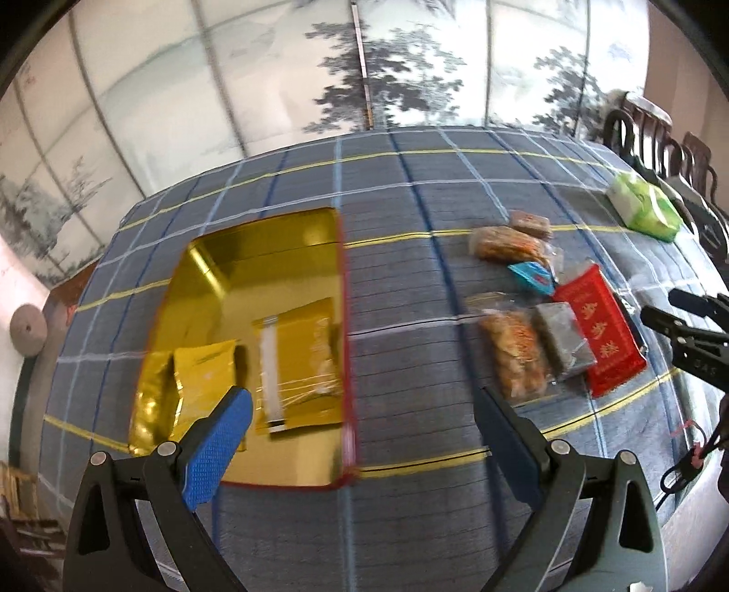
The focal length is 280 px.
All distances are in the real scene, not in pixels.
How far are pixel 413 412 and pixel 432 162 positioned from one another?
1.206 feet

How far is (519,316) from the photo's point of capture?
0.20m

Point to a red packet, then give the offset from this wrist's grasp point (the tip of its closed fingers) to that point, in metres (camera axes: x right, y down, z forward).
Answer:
[602, 333], offset (0.198, -0.015, 0.039)

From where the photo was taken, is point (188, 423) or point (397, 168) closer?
point (188, 423)

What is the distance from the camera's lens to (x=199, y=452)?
64 millimetres

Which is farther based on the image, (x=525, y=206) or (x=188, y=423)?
(x=525, y=206)

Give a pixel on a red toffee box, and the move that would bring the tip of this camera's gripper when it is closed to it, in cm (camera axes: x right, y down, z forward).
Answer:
(219,292), offset (-15.8, -5.4, 15.0)

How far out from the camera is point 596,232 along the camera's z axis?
26.9 centimetres

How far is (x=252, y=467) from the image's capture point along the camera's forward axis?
0.575 feet

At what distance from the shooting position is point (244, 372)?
22.3cm

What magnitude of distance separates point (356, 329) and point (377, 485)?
0.411 ft

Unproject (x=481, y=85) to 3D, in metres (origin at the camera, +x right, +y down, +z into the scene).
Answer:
(0.455, -0.862, 0.748)

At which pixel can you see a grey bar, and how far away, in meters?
(563, 339), 0.173 meters

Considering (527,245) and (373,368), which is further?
(527,245)

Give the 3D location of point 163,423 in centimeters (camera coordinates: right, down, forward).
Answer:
(-17.4, 9.9, 18.5)

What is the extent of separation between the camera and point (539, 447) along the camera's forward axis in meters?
0.06

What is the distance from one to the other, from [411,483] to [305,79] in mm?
1049

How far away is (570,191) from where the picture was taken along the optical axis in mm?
325

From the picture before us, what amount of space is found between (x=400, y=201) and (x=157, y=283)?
0.34 metres

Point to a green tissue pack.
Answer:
(645, 207)

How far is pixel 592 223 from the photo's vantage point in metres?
0.28

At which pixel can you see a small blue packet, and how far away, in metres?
(531, 276), 0.208 metres
